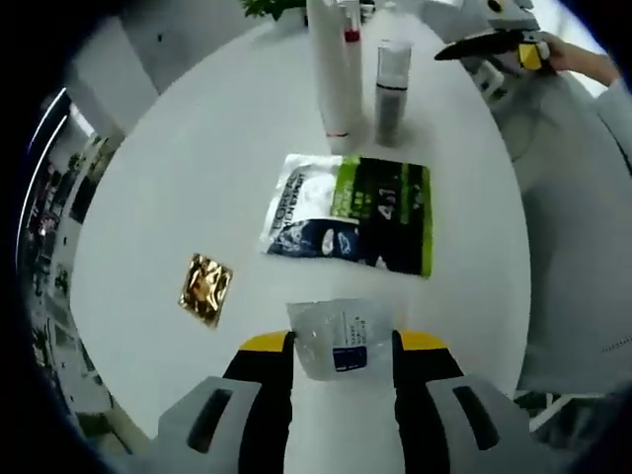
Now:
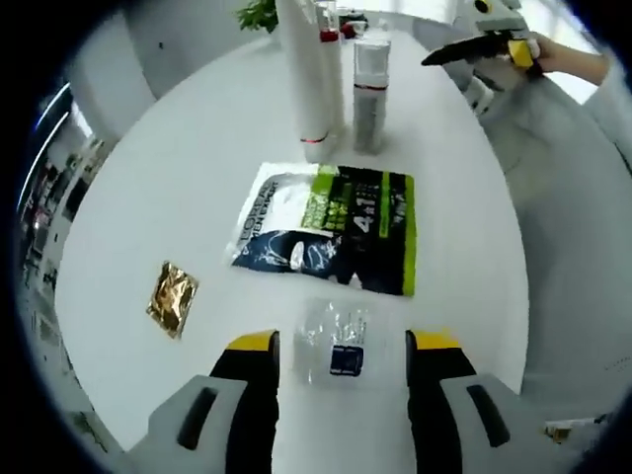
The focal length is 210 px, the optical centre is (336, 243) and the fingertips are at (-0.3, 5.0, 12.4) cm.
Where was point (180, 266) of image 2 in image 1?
[211, 258]
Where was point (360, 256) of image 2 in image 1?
[384, 241]
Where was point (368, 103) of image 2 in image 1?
[390, 101]
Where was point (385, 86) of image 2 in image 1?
[406, 86]
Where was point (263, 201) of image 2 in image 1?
[291, 192]
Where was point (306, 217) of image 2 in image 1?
[334, 206]
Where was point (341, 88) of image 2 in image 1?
[361, 82]
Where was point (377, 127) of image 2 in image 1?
[398, 123]
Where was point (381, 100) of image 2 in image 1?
[402, 99]
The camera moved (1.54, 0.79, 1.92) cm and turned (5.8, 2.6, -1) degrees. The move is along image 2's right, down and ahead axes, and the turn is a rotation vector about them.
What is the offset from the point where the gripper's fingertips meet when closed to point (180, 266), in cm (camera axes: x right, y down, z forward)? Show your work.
Same point in image 1: (211, 258)
Lens distortion: too large to triangulate
Depth ≈ 16.7 cm
Right of the camera ≈ -15.7 cm
Down from the camera ≈ 2.3 cm
From the fingertips = (right, down, depth) - fingertips = (-15.7, 2.3, 16.7) - (-0.3, 5.0, 12.4) = (-15.4, -2.7, 4.3) cm
Between the fingers? no
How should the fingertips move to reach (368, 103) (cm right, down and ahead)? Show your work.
Same point in image 1: (390, 101)
Lens distortion: too large to triangulate
Depth ≈ 14.9 cm
Right of the camera ≈ 2.8 cm
Down from the camera ≈ -12.1 cm
From the fingertips = (right, down, depth) - fingertips = (2.8, -12.1, 14.9) - (-0.3, 5.0, 12.4) = (3.1, -17.1, 2.5) cm
Between the fingers? no
